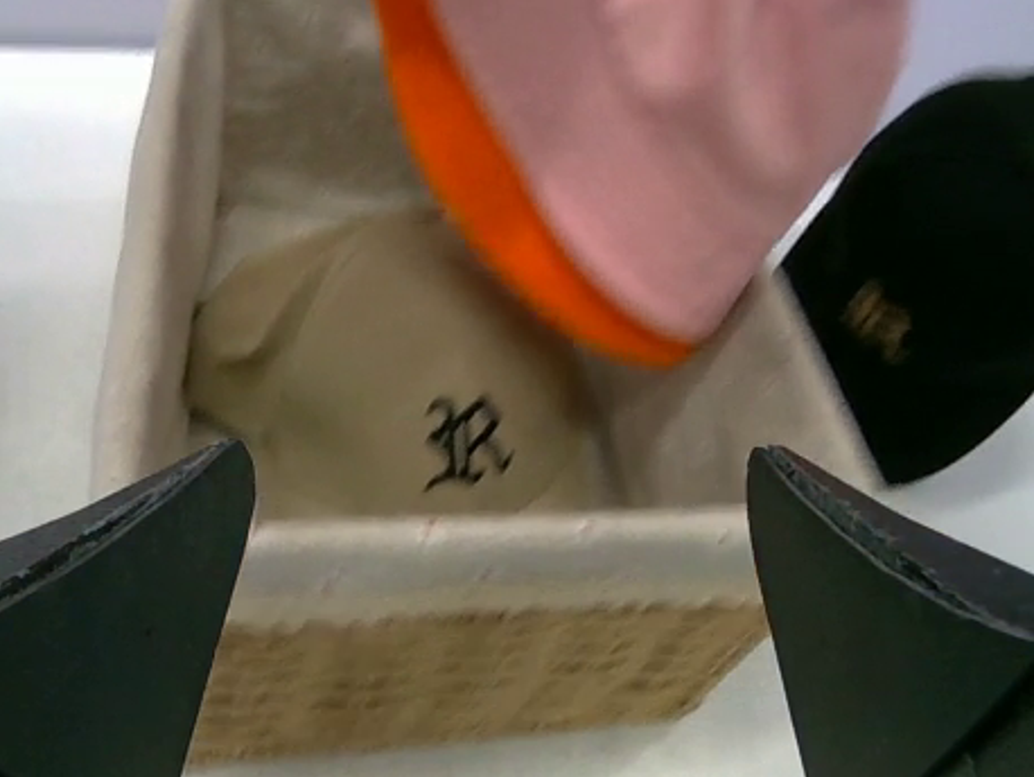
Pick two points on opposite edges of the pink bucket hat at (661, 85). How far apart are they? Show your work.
Actual size ≈ 17.6 cm
Opposite edges: (393, 85), (890, 85)
Size in pixels = 890 − 393 = 497 px
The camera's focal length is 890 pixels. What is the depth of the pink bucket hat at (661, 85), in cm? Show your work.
Distance = focal length × actual size / size in pixels = 890 × 17.6 / 497 = 31.5 cm
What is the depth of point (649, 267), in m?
0.346
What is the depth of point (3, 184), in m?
0.526
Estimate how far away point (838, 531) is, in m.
0.106
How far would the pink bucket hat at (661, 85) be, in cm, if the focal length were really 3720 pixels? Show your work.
Distance = focal length × actual size / size in pixels = 3720 × 17.6 / 497 = 131.7 cm
